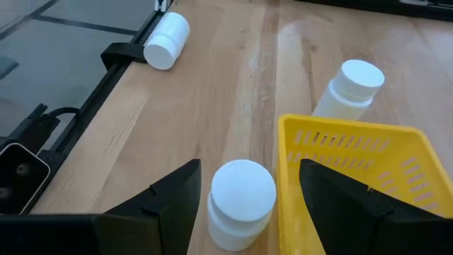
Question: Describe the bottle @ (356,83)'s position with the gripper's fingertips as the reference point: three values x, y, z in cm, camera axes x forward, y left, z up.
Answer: (7.5, -9.4, 5.4)

